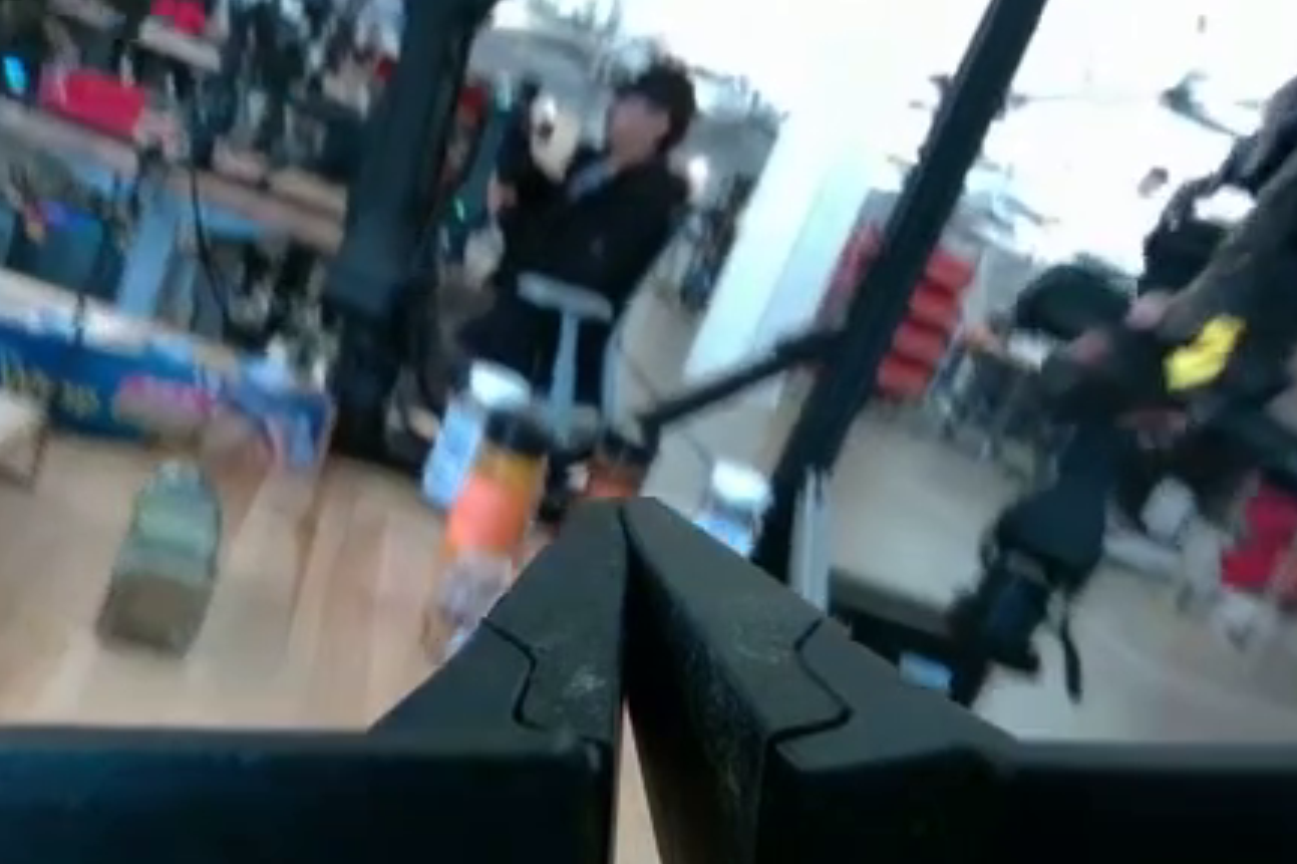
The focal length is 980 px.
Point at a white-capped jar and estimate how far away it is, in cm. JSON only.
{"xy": [495, 392], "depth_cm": 68.8}
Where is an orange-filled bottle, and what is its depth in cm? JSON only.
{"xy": [489, 519], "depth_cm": 62.2}
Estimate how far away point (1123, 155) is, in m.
3.81
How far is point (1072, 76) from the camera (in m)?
3.80
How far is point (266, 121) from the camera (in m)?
2.55
